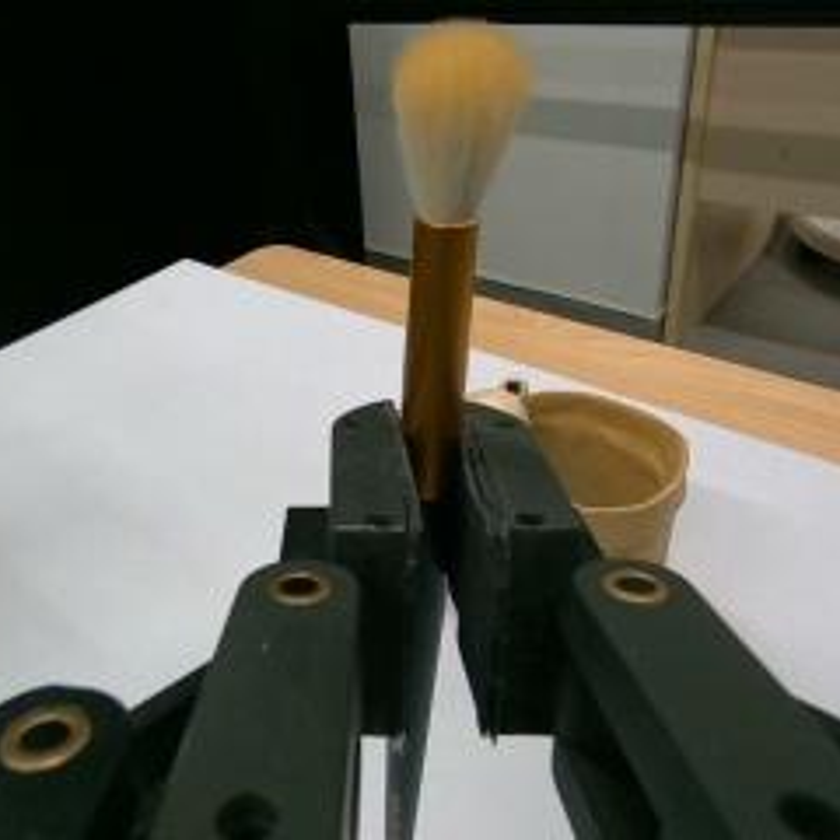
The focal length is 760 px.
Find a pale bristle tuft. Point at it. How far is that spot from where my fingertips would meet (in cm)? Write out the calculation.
Where the fingertips would meet: at (418, 464), depth ~ 11.2 cm
Pale bristle tuft: at (460, 75), depth ~ 8.0 cm
Forward = object depth - fingertip depth = 8.0 - 11.2 = -3.2 cm
Right of the fingertips ~ 0.2 cm
Down from the fingertips ~ -4.3 cm
Straight-line distance = sqrt(forward**2 + right**2 + down**2) = sqrt((-3.2)**2 + 0.2**2 + (-4.3)**2) = 5.4 cm
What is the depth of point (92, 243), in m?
1.248
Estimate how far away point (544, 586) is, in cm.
7.9
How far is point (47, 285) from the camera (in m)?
1.199
